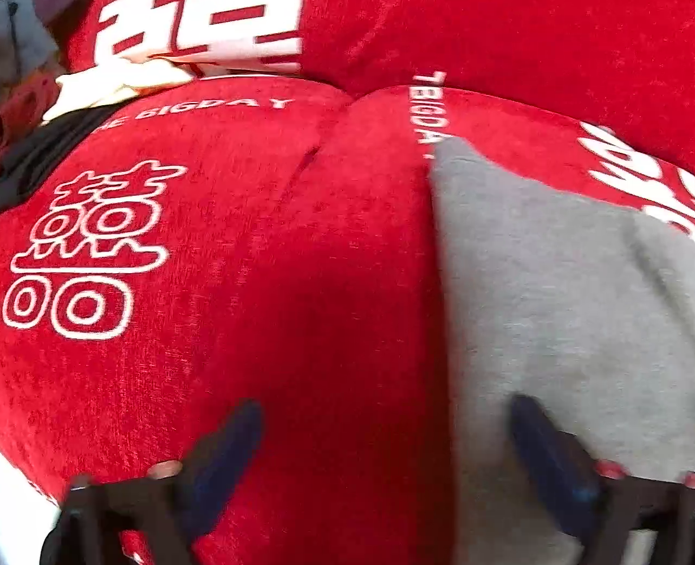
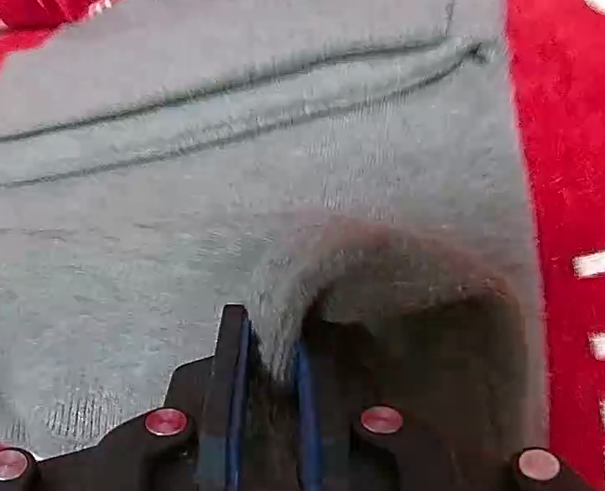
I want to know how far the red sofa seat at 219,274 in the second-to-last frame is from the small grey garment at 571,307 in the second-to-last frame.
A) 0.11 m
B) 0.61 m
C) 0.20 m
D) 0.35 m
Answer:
C
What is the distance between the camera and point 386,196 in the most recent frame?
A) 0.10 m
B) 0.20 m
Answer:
B
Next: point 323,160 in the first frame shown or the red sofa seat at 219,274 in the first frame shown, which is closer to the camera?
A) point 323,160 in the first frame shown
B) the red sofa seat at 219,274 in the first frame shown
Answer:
B
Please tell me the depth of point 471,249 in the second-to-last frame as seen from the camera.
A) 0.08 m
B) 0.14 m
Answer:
B
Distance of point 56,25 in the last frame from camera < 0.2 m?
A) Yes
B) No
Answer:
B
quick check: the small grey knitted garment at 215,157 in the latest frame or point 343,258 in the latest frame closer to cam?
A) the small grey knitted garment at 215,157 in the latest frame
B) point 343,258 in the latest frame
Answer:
B
